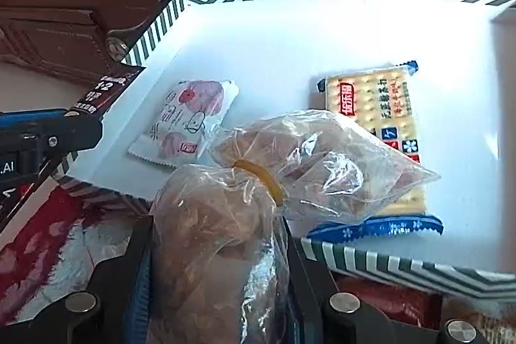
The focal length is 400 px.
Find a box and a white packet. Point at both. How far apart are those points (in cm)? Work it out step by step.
Box: at (488, 93), depth ≈ 21.2 cm
White packet: at (194, 108), depth ≈ 28.0 cm
Gap in the image plane ≈ 19.2 cm
Depth gap = 28.0 − 21.2 = 6.8 cm
Straight-line distance = √(gap in the image plane² + depth gap²) = √(19.2² + 6.8²) = 20.4 cm
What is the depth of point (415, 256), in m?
0.170
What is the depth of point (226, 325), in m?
0.090
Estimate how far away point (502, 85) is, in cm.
21.1
